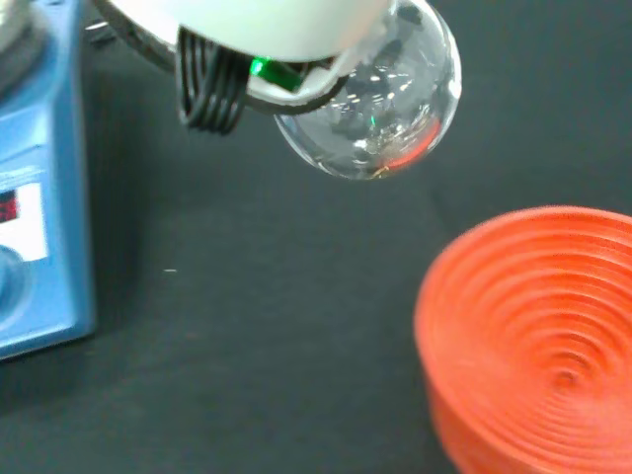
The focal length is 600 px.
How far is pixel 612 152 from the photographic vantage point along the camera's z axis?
0.983 ft

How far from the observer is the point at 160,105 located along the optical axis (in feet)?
1.316

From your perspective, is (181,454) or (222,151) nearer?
(181,454)

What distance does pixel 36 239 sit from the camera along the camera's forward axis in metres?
0.270

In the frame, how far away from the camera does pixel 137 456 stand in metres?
0.239

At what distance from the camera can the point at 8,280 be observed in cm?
26.2

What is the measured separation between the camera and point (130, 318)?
0.286 meters

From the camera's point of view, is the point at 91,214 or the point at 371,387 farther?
the point at 91,214

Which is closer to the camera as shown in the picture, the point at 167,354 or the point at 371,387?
the point at 371,387

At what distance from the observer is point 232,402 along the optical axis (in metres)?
0.247

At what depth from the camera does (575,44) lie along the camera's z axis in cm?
36.2

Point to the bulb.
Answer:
[370, 104]

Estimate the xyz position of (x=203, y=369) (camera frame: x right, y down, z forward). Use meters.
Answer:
(-0.049, 0.057, 0.259)

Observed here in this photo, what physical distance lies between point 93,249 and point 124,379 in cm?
8.7

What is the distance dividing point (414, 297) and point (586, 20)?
0.760 feet

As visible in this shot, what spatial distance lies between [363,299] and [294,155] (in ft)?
0.366

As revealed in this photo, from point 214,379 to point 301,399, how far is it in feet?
0.130

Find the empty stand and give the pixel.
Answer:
(538, 327)

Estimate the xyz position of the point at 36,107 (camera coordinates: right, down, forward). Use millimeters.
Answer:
(-145, -67, 312)
